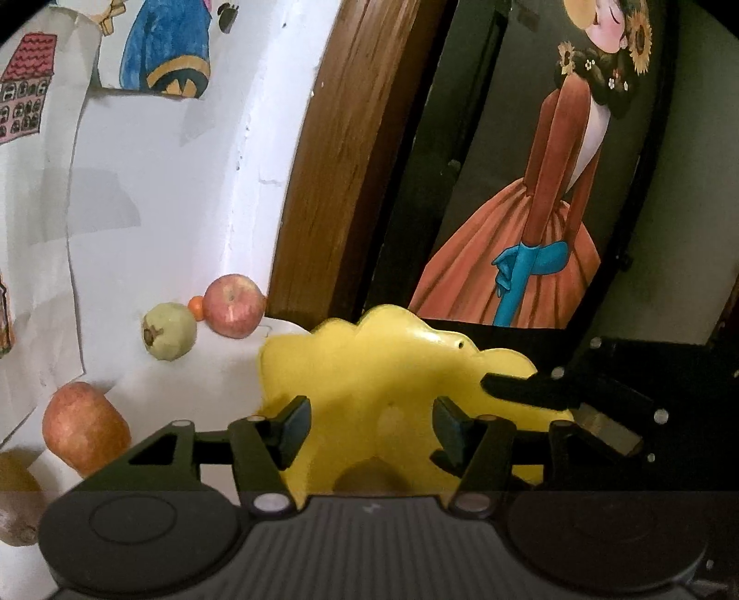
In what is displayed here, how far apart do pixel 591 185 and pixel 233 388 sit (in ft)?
2.83

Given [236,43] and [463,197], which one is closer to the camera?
[236,43]

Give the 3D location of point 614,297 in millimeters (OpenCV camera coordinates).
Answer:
(970, -96, 1123)

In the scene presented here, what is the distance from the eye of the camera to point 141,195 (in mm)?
216

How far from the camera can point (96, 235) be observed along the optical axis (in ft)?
0.60

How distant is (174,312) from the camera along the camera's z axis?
0.917ft

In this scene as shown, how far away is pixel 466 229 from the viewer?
0.63m

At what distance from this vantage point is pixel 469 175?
1.845 feet

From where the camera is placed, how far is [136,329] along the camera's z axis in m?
0.26

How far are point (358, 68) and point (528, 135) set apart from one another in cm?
43.7

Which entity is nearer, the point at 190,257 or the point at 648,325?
the point at 190,257

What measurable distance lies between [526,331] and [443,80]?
0.67 meters

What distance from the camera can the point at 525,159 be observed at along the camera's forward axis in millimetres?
579

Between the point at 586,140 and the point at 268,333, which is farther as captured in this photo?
the point at 586,140

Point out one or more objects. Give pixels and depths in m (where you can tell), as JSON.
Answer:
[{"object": "small orange", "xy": [196, 308]}, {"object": "green fruit", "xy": [169, 330], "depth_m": 0.269}, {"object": "brown fruit", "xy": [16, 498]}, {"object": "yellow tray", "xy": [393, 369], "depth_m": 0.251}, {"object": "apple", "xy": [233, 304], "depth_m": 0.323}, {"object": "white table", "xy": [216, 369], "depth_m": 0.301}]

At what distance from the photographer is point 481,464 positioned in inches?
3.04

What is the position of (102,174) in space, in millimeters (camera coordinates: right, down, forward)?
(-186, -101, 165)

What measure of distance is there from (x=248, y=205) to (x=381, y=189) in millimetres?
236
